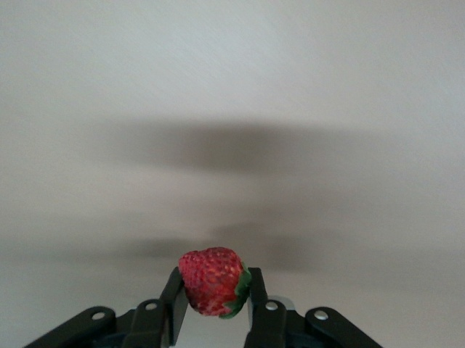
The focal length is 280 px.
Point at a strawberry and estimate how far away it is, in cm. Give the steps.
Pixel: (216, 278)
Edges: (208, 248), (228, 317)
Apparent size = sqrt((228 - 208)^2 + (317 - 248)^2) = 72 px
True size: about 3.6 cm
Distance = focal length * true size / apparent size = 280 * 3.6 / 72 = 14.0 cm
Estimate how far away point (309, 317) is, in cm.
10.7
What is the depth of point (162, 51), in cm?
16.8
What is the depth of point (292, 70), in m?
0.17
